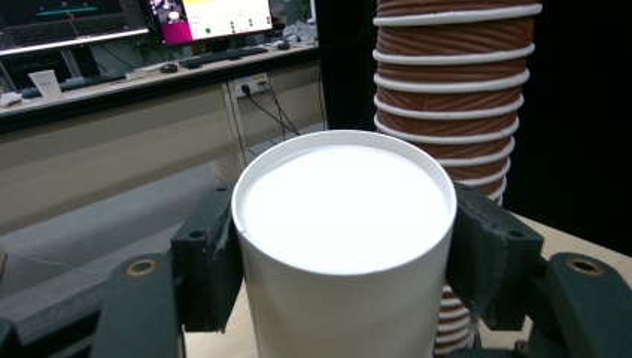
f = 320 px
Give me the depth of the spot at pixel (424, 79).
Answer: Approximately 0.6 ft.
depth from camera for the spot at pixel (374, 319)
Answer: Approximately 0.2 ft.
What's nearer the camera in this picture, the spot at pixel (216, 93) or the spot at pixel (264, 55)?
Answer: The spot at pixel (264, 55).
